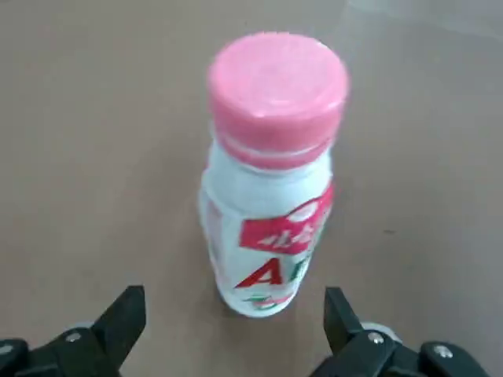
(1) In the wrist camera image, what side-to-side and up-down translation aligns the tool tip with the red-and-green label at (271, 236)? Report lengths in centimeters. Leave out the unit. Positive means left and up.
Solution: (-1.6, +3.8)
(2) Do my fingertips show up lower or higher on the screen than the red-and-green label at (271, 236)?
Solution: lower
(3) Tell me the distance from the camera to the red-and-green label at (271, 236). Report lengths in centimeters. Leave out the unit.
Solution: 11.8
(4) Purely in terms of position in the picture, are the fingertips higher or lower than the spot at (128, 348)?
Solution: higher
